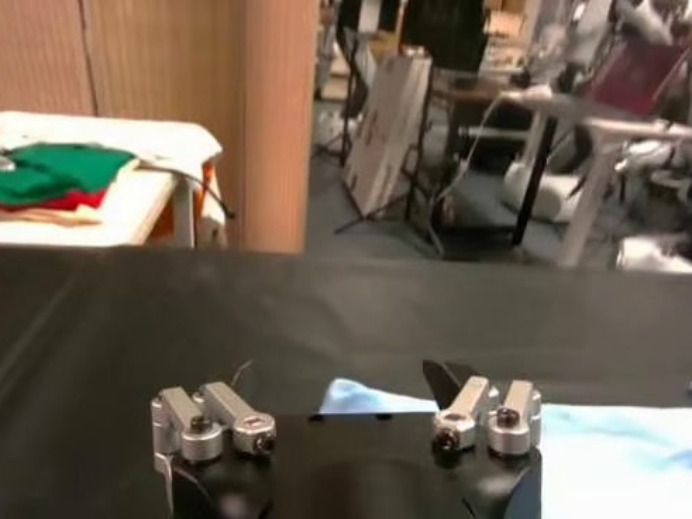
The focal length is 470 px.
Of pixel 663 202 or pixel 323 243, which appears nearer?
pixel 323 243

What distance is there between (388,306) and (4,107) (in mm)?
1749

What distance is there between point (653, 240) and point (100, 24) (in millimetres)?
2286

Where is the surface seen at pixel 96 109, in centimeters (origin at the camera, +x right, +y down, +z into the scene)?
(-79.5, -47.8, 142.7)

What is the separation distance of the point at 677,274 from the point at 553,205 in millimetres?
2338

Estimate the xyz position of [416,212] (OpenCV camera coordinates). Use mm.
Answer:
(380, -257, 2547)

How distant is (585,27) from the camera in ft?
8.231

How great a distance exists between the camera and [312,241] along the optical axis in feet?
7.627

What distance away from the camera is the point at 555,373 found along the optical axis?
1.271ft

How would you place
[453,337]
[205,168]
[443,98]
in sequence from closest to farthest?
[453,337], [205,168], [443,98]

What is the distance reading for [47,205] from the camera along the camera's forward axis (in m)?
0.511

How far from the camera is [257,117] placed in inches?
62.96

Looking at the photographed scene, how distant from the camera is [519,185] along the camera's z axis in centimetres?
294.9

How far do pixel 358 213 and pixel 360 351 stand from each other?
235.7 cm

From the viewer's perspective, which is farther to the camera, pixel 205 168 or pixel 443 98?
pixel 443 98

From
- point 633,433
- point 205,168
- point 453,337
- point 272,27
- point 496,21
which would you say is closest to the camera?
point 633,433

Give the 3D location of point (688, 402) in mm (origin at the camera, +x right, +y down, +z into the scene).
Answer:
(269, 112, 374)

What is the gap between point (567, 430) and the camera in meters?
0.331

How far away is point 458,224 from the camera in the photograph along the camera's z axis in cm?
259.6

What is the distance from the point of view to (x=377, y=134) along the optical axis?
2.611 meters

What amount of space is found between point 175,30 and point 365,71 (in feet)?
6.900

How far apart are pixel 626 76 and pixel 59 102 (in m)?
1.937

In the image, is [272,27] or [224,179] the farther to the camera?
[224,179]
